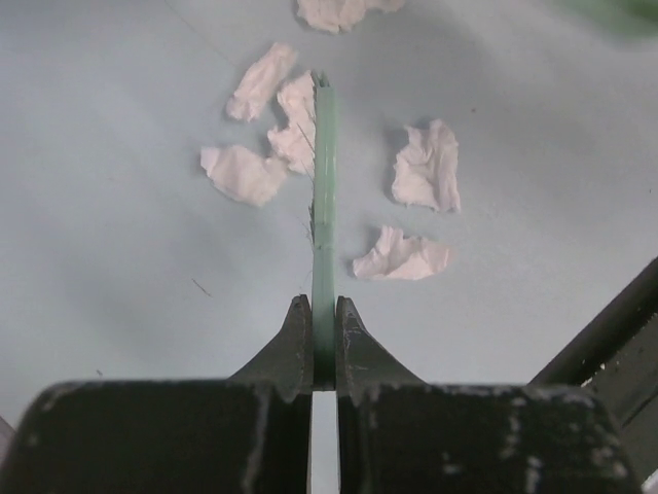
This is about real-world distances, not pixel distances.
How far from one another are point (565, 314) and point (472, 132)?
22.0 centimetres

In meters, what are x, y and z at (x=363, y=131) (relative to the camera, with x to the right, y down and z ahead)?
(0.033, -0.125, 0.422)

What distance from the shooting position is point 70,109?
419 mm

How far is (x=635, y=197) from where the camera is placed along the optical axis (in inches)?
16.82

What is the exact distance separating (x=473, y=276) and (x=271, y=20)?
344 mm

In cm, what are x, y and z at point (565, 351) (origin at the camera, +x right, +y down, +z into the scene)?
(25.4, 11.0, 43.4)

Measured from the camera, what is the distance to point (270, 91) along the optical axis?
1.378ft

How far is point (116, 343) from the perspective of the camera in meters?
0.42

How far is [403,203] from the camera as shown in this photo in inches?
16.67

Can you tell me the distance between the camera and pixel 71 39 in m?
0.42

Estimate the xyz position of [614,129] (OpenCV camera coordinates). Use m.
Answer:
(0.302, -0.130, 0.425)

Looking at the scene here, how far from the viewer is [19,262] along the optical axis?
422 mm

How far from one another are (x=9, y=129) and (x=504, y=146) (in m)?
0.52

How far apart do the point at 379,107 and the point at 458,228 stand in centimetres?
15.2

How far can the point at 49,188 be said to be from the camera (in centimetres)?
42.0

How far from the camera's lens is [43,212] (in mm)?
420

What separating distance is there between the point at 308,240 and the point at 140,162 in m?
0.20

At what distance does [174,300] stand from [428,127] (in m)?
0.32
